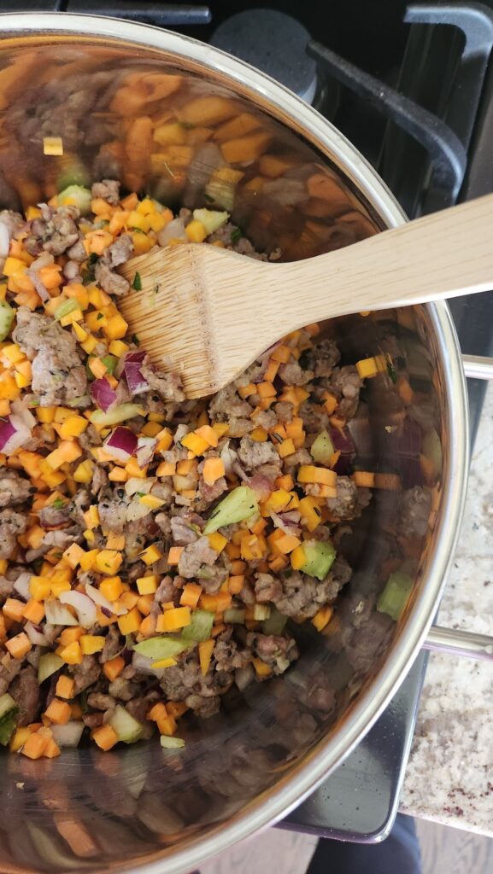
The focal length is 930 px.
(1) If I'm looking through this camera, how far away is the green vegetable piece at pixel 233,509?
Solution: The depth is 0.402 m.
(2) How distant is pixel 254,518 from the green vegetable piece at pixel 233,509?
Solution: Roughly 0.012 m.
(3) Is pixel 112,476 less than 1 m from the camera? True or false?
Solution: True.
